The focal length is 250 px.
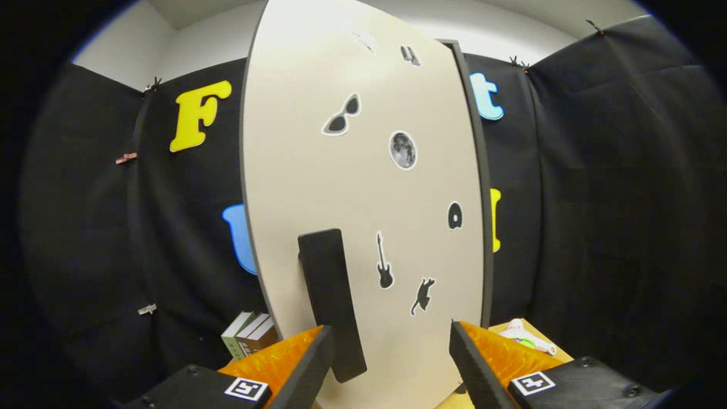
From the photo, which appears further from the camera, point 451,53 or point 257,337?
point 257,337

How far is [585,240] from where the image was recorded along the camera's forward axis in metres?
0.81

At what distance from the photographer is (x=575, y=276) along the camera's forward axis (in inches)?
33.02

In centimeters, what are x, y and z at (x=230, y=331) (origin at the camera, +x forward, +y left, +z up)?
(52.7, 36.5, -37.3)

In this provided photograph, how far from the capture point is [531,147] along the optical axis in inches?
41.40

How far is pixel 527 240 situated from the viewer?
1.06 metres

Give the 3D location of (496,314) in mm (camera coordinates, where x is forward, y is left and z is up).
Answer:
(1074, -684, -654)

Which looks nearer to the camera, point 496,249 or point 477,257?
point 477,257

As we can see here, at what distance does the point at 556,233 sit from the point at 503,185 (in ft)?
1.31

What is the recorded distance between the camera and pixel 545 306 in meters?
0.99

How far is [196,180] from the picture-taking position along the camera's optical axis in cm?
84.3

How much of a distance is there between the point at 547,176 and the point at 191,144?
5.387 feet

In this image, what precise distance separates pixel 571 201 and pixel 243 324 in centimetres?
139.3

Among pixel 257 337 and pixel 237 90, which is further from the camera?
pixel 237 90

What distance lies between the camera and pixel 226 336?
0.50 metres

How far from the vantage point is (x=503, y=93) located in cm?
103.3

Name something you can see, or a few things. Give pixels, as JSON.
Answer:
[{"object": "black vertical handle", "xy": [332, 304]}, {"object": "white cabinet door", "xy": [352, 188]}]

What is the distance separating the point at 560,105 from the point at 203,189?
1.62 m
